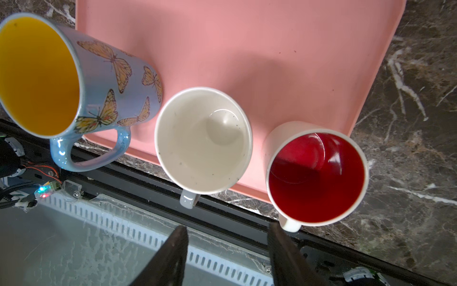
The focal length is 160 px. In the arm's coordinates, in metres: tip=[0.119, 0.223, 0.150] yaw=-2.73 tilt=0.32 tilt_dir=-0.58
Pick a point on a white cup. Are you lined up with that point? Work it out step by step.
White cup: at (218, 144)
Spot straight below the gripper: (244, 159)
Offset right in the image ≈ -0.037 m
Offset up in the image ≈ 0.020 m
Image right, in the arm's axes = (cos(yaw), sin(yaw)) = (cos(-2.73), sin(-2.73)) = (-0.916, -0.400)
Image up, in the arm's axes = (-sin(yaw), cos(yaw)) = (0.400, -0.916)
Move = offset right × image right + offset up × image up = -0.037 × (-0.916, -0.400) + 0.020 × (0.400, -0.916) = (0.042, -0.004) m
Goal = tip + move = (0.119, 0.223) + (0.042, -0.004) = (0.161, 0.219) m
Distance to move = √(0.042² + (-0.004)²) = 0.042 m
Lined up (within 0.02 m)? 0.042 ≥ 0.02, so no
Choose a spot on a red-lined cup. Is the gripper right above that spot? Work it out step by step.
Red-lined cup: at (315, 162)
Spot straight below the gripper: (244, 159)
Offset right in the image ≈ 0.094 m
Offset up in the image ≈ 0.002 m
Image right, in the arm's axes = (cos(yaw), sin(yaw)) = (cos(-2.73), sin(-2.73)) = (-0.916, -0.400)
Image up, in the arm's axes = (-sin(yaw), cos(yaw)) = (0.400, -0.916)
Move = offset right × image right + offset up × image up = 0.094 × (-0.916, -0.400) + 0.002 × (0.400, -0.916) = (-0.085, -0.039) m
Goal = tip + move = (0.119, 0.223) + (-0.085, -0.039) = (0.034, 0.184) m
Distance to move = √((-0.085)² + (-0.039)²) = 0.094 m
Lined up (within 0.02 m)? 0.094 ≥ 0.02, so no
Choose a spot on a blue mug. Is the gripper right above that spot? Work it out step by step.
Blue mug: at (84, 86)
Spot straight below the gripper: (244, 159)
Offset right in the image ≈ -0.112 m
Offset up in the image ≈ 0.083 m
Image right, in the arm's axes = (cos(yaw), sin(yaw)) = (cos(-2.73), sin(-2.73)) = (-0.916, -0.400)
Image up, in the arm's axes = (-sin(yaw), cos(yaw)) = (0.400, -0.916)
Move = offset right × image right + offset up × image up = -0.112 × (-0.916, -0.400) + 0.083 × (0.400, -0.916) = (0.136, -0.031) m
Goal = tip + move = (0.119, 0.223) + (0.136, -0.031) = (0.255, 0.192) m
Distance to move = √(0.136² + (-0.031)²) = 0.139 m
Lined up (within 0.02 m)? 0.139 ≥ 0.02, so no
